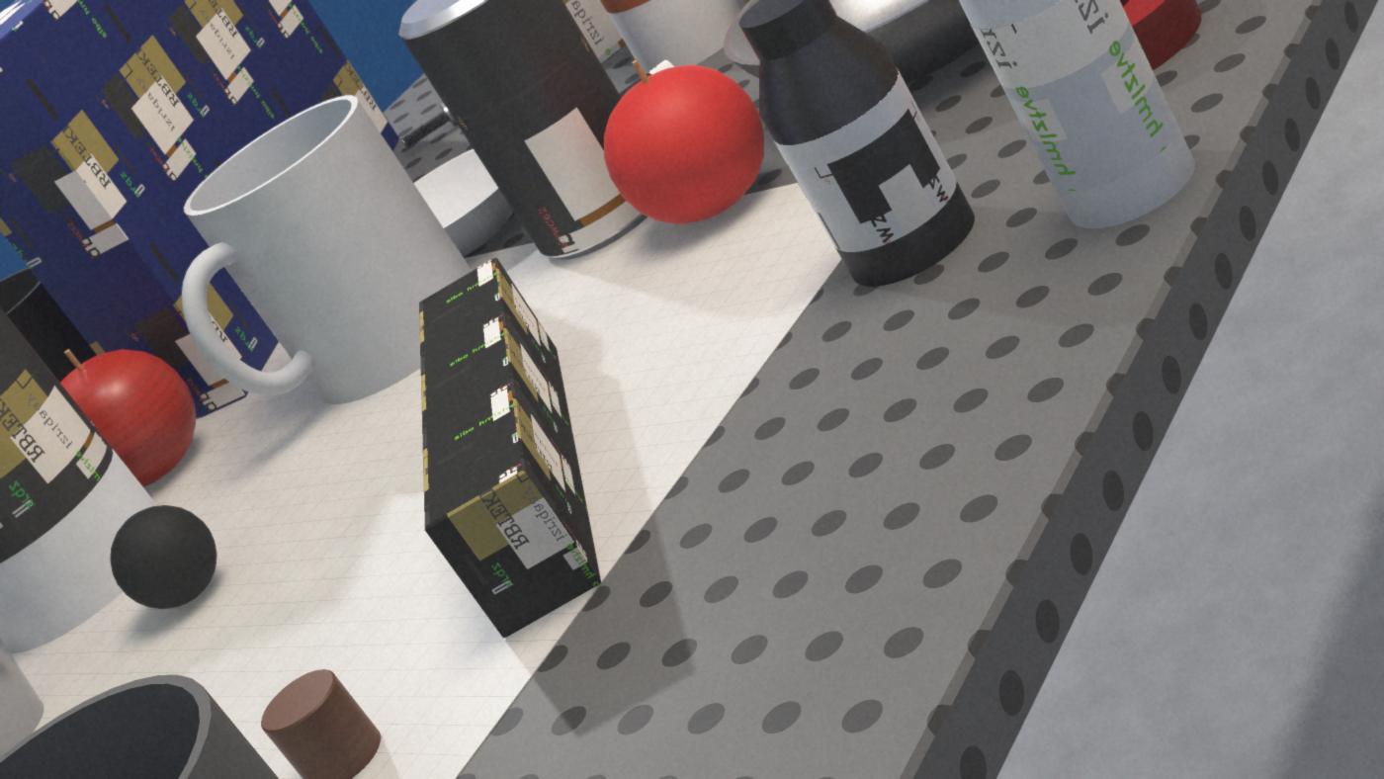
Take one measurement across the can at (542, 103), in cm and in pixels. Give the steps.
True size ≈ 6.5 cm
Endpoints: (473, 148), (601, 65)
Size in pixels = √((601 − 473)² + (148 − 65)²) = 153 px
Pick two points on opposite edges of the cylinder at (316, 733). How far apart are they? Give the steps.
True size ≈ 2.6 cm
Endpoints: (286, 758), (356, 702)
Size in pixels = √((356 − 286)² + (758 − 702)²) = 90 px
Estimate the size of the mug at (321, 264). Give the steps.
True size ≈ 11.5 cm
Endpoints: (198, 346), (422, 197)
Size in pixels = √((422 − 198)² + (346 − 197)²) = 269 px
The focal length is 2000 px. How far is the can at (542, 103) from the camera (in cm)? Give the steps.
Distance = focal length × true size ÷ size in pixels = 2000 × 6.5 ÷ 153 = 85.0 cm
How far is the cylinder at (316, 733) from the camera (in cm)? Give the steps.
Distance = focal length × true size ÷ size in pixels = 2000 × 2.6 ÷ 90 = 57.8 cm
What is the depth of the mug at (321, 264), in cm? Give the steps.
Distance = focal length × true size ÷ size in pixels = 2000 × 11.5 ÷ 269 = 85.5 cm
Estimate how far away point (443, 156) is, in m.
1.112
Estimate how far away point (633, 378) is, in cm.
73.3
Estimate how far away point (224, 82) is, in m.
1.033
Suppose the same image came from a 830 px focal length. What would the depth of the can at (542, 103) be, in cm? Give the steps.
Distance = focal length × true size ÷ size in pixels = 830 × 6.5 ÷ 153 = 35.3 cm
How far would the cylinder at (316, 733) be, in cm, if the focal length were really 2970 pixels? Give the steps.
Distance = focal length × true size ÷ size in pixels = 2970 × 2.6 ÷ 90 = 85.8 cm
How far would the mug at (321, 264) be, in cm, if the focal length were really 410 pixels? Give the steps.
Distance = focal length × true size ÷ size in pixels = 410 × 11.5 ÷ 269 = 17.5 cm
